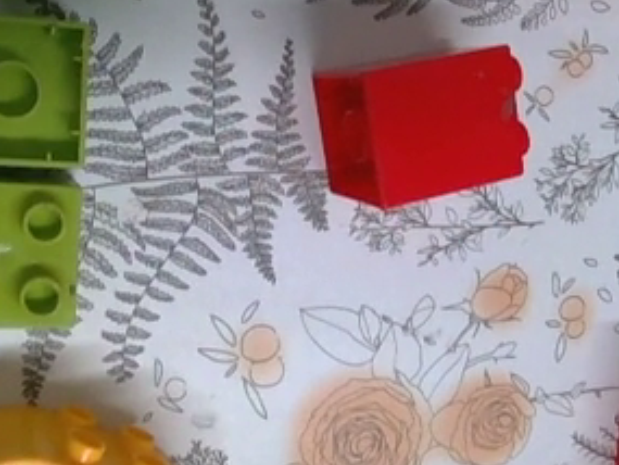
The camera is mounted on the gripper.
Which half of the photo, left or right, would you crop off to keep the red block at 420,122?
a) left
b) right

a

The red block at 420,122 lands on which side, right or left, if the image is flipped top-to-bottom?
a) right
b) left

a

